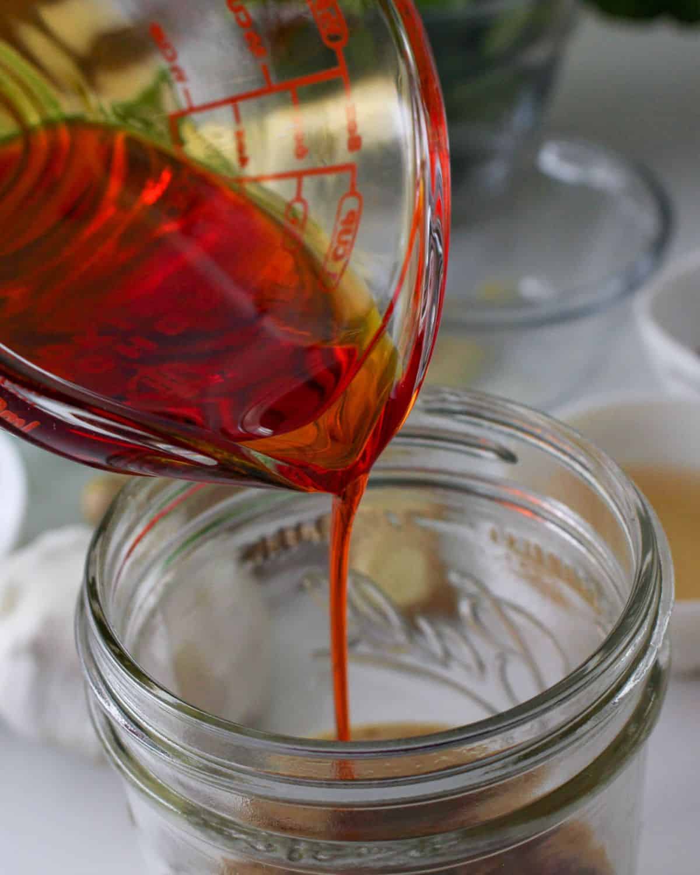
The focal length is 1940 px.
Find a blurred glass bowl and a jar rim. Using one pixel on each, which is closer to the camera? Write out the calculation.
Blurred glass bowl: pixel (550, 276), depth ~ 47.4 cm
Jar rim: pixel (507, 720), depth ~ 22.6 cm
Comparison: 22.6 < 47.4
Closer: jar rim
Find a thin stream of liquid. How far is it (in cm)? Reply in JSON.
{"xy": [339, 595], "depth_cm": 26.5}
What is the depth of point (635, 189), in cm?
49.6
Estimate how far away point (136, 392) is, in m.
0.246
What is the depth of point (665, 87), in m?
0.559
